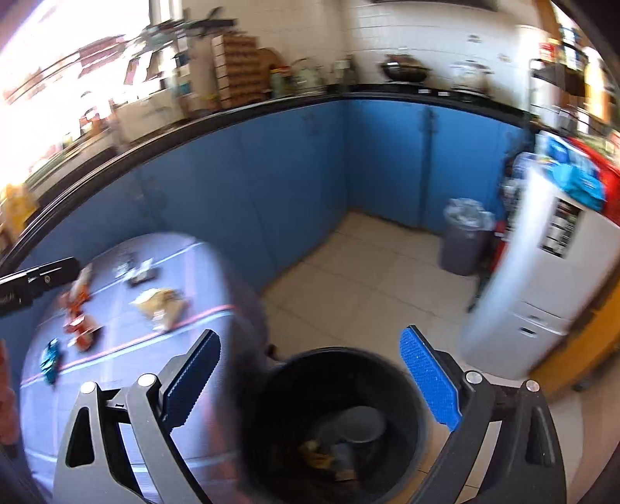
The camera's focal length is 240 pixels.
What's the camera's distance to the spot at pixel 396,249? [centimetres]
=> 124.8 cm
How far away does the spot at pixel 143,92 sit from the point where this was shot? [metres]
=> 0.705 m
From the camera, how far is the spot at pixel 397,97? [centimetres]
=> 90.4 cm
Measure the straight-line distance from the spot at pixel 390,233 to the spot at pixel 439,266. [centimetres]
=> 37.0 cm
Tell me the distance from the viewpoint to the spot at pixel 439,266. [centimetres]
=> 110.5 cm
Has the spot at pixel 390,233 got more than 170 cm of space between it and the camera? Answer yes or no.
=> no
